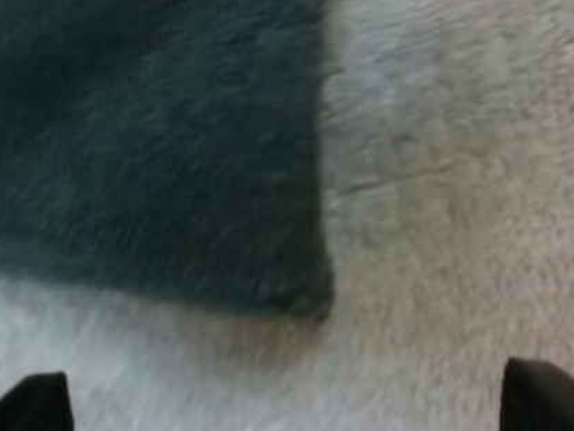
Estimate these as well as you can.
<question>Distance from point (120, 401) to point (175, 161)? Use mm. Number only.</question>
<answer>51</answer>
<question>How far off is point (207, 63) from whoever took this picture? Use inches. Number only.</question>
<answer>6.6</answer>
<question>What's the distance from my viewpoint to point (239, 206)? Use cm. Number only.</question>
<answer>16.9</answer>
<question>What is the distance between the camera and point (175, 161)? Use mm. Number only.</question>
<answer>168</answer>
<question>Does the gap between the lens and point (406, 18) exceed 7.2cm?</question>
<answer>Yep.</answer>
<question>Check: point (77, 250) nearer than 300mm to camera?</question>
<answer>Yep.</answer>
